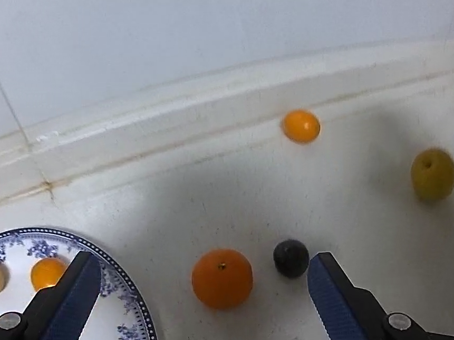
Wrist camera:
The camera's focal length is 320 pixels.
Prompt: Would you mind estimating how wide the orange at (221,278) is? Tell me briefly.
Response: Roughly 3.9 centimeters.

